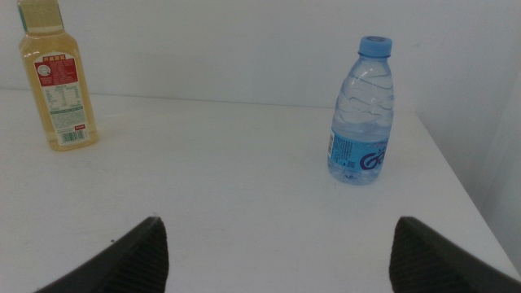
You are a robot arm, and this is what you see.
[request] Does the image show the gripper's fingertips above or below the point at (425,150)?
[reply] Below
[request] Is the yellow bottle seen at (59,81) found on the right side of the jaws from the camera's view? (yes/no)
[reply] No
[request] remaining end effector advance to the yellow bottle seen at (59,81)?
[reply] 33.1 cm
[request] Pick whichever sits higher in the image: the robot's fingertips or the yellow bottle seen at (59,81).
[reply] The yellow bottle seen at (59,81)
